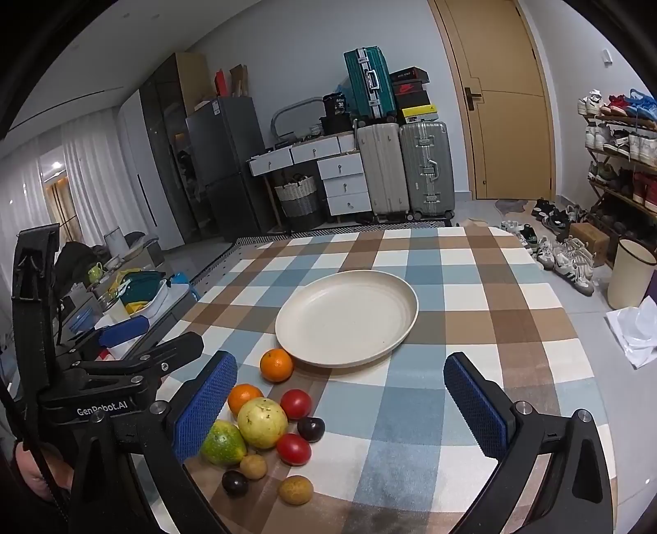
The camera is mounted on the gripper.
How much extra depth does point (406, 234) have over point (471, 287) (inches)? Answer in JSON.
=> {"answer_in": 8.4}
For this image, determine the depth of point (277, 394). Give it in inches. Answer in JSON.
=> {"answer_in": 10.8}
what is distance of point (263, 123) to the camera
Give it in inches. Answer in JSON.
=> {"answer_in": 98.8}
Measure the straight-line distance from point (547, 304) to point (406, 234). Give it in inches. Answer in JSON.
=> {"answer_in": 14.3}
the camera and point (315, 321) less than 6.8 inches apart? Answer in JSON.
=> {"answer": false}
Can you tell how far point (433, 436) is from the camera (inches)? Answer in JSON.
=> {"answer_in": 7.7}
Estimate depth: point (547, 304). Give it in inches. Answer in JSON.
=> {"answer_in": 11.4}
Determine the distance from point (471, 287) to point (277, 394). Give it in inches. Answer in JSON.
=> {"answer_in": 12.8}
